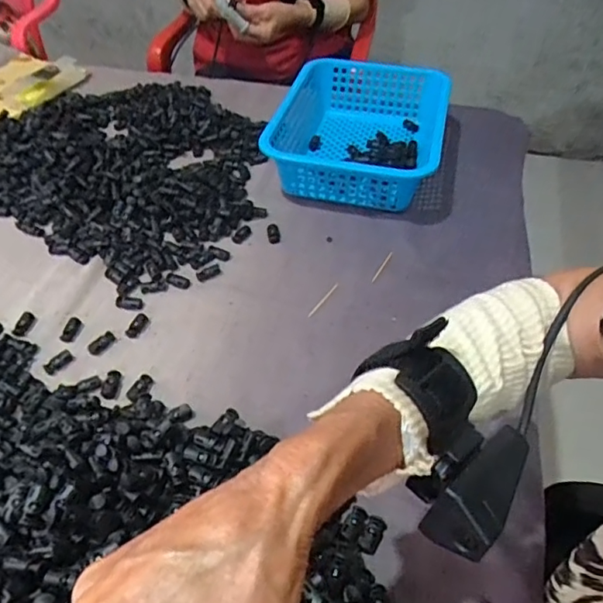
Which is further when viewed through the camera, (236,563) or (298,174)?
(298,174)

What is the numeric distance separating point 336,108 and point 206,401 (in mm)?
568

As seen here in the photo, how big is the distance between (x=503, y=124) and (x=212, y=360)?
1.972 ft

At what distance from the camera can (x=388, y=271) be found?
63.0cm

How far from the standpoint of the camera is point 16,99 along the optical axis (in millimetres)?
884

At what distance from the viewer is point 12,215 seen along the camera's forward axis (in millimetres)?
698

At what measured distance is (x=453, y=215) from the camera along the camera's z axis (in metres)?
0.72

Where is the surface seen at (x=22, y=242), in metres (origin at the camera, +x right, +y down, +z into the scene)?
(-0.339, -0.072, 0.667)

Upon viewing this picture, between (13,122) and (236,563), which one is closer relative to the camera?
(236,563)

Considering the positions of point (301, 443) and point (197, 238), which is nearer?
point (301, 443)

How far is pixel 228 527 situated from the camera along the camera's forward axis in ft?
0.61

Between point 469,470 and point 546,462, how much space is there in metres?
0.46

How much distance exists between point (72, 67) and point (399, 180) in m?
0.66

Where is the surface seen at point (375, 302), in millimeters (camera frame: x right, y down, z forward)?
(80, 1, 594)

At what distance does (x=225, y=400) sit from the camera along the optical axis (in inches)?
19.82

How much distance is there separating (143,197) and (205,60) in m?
0.60

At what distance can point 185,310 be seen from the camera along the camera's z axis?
1.922 feet

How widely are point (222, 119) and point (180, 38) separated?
453mm

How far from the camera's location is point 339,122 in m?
0.87

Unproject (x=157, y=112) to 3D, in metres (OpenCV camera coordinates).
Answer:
(-0.221, -0.290, 0.840)

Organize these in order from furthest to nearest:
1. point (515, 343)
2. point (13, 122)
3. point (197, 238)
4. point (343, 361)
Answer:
point (13, 122) > point (197, 238) > point (343, 361) > point (515, 343)

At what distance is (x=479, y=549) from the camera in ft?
0.79

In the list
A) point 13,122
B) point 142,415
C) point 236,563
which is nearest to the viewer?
point 236,563
